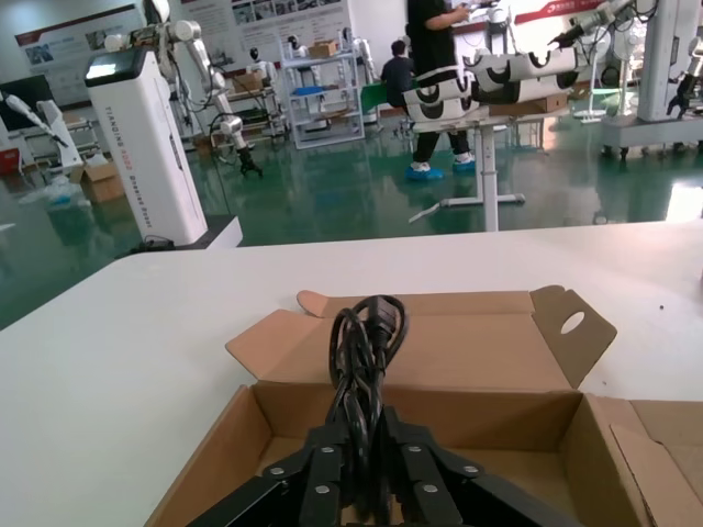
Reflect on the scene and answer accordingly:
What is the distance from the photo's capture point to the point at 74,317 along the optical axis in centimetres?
61.4

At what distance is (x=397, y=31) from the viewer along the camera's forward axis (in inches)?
246.35

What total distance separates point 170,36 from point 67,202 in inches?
141.99

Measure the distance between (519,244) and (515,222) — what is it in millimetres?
1875

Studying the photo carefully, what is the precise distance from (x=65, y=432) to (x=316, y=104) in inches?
243.09

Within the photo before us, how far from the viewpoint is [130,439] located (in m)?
0.369

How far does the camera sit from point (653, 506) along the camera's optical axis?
0.194m

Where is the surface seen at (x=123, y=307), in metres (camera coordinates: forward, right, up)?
(0.617, -0.332, -0.061)

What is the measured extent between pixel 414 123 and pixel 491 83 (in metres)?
0.352

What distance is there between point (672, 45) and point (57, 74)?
7.666 m

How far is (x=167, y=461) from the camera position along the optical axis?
1.114 ft

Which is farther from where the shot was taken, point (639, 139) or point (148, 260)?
point (639, 139)

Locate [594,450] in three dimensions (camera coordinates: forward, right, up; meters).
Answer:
(0.242, 0.137, -0.105)

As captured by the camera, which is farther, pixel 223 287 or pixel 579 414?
pixel 223 287

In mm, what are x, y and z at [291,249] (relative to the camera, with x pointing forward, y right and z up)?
(717, -103, 27)

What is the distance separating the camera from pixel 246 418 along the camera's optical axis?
1.039ft

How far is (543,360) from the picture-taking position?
0.318 metres

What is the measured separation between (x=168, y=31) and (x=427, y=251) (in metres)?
2.312

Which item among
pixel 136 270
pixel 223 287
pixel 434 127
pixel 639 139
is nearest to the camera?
pixel 223 287

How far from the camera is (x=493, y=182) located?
184.8 centimetres

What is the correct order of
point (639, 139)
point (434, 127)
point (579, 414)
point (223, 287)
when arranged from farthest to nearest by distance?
1. point (639, 139)
2. point (434, 127)
3. point (223, 287)
4. point (579, 414)

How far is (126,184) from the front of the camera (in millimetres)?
2013

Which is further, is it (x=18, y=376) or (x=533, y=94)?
(x=533, y=94)
